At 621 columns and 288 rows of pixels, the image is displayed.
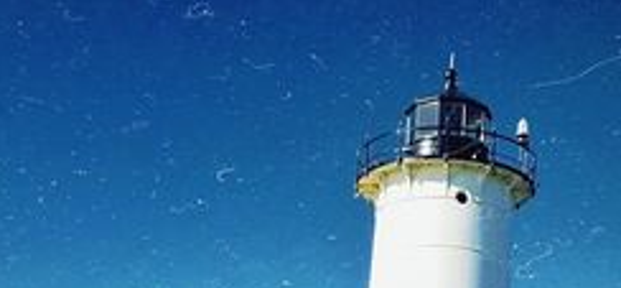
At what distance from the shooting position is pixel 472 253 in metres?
25.6

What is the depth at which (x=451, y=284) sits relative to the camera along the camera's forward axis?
25.1 metres

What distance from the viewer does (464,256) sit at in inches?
1002

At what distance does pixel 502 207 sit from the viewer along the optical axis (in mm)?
26522

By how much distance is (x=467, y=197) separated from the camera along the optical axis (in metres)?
25.9

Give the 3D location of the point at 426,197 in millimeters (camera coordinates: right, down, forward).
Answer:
(2489, 1157, 26027)

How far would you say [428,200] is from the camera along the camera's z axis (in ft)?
85.2

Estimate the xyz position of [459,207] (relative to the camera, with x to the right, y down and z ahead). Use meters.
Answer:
(3.18, 1.37, 25.84)

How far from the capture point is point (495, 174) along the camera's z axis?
26.2m

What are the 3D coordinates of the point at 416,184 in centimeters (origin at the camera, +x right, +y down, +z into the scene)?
(229, 89, 2625)

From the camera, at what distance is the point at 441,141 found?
26522 mm

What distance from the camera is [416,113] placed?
1078 inches
